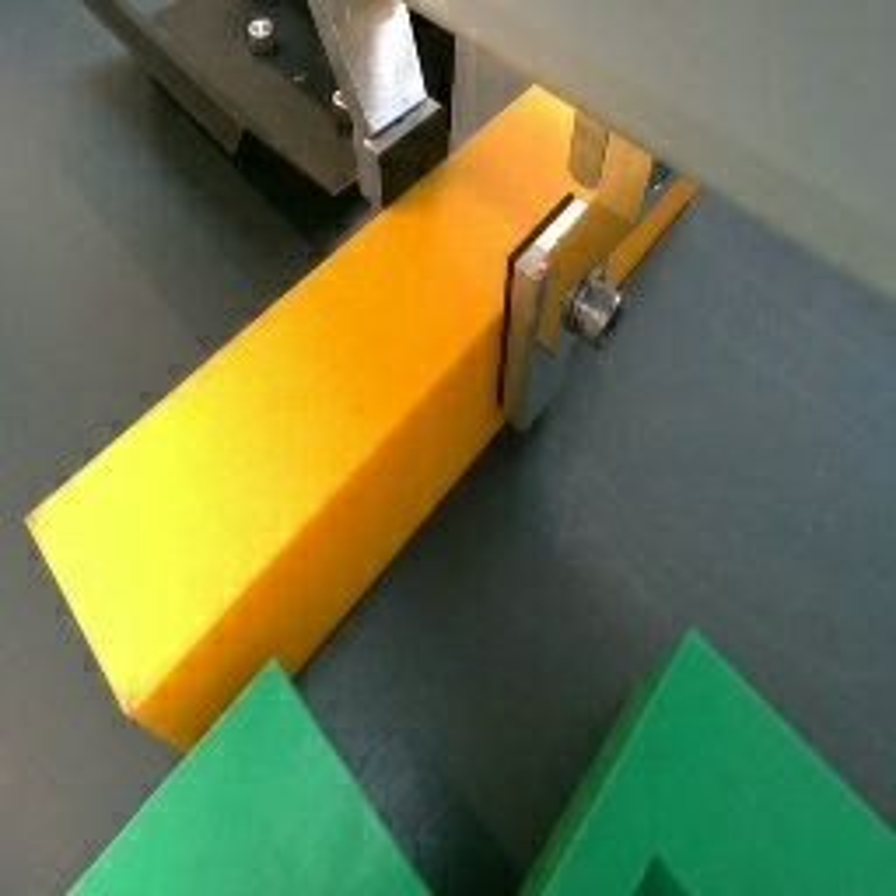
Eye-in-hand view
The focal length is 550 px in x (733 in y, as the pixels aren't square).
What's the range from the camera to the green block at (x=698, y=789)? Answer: 8.7 cm
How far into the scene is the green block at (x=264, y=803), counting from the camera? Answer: 8.5 cm
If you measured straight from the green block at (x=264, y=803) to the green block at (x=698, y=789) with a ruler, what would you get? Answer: 6.9 cm
